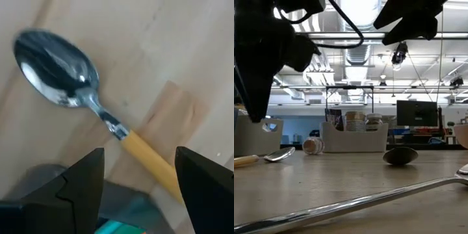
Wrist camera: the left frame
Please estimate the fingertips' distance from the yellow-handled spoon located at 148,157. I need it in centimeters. Approx. 6.1 centimeters.
